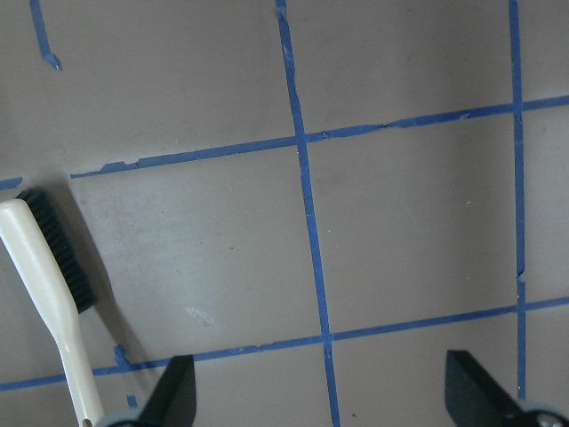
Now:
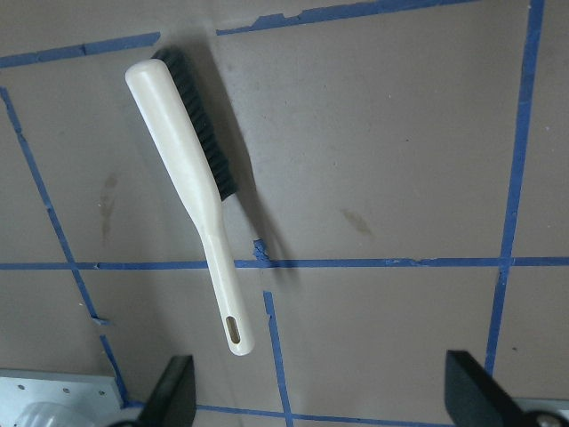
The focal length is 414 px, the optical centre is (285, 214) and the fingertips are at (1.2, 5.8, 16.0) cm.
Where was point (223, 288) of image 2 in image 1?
[80, 392]
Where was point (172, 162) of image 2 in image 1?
[31, 281]
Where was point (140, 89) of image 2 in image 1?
[2, 222]
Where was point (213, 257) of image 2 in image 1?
[70, 364]
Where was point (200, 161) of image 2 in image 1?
[57, 278]
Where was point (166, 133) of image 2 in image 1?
[25, 257]
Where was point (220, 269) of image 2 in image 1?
[77, 374]
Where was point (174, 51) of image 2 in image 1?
[37, 190]
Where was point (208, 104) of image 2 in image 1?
[69, 231]
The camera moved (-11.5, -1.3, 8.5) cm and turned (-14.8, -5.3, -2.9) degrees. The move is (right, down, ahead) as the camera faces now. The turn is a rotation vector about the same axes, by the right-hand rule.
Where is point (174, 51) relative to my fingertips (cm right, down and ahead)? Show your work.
In image 1: (37, 190)
Lens distortion: small
Without the rotation = (37, 190) rotated by (14.8, 5.3, 2.9) degrees = (79, 71)
Disparity in x = 79 − 174 = -95 px
Pixels from centre = 79 − 285 = -206 px
Depth = (focal length × move right − pixels from centre × move ahead) ÷ disparity = (414 × (-11.5) − (-206) × 8.5) ÷ (-95) = (-4761 − (-1751)) ÷ (-95) = -3010 ÷ (-95) = 31.7 cm
Right of the camera = (x − centre x) × depth ÷ focal length = (174 − 285) × 31.7 ÷ 414 = -8.5 cm
Down from the camera = (y − centre y) × depth ÷ focal length = (51 − 214) × 31.7 ÷ 414 = -12.5 cm
Offset = (right, down, depth) − fingertips = (-8.5, -12.5, 31.7) − (1.2, 5.8, 16.0) = (-9.7, -18.3, 15.7) cm
Between the fingers? no
